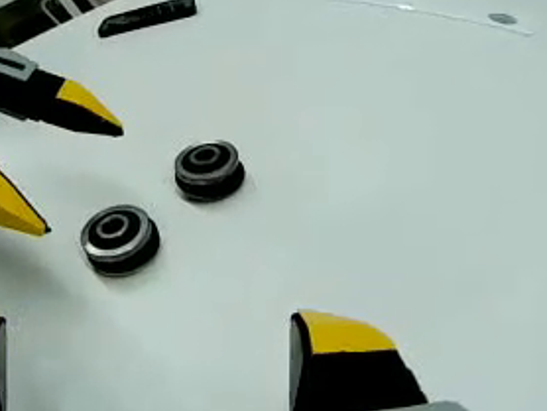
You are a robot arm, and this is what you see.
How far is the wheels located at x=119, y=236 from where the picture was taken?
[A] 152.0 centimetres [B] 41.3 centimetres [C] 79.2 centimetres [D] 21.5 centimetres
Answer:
D
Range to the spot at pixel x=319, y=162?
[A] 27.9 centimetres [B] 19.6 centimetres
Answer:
A
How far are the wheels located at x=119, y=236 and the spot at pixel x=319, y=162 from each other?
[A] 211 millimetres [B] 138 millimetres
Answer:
B
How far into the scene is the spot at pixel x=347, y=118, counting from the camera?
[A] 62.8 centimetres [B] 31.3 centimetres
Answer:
B
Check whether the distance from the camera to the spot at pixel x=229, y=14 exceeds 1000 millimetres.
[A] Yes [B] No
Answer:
B
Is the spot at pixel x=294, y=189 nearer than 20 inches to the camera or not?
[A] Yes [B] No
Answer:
A
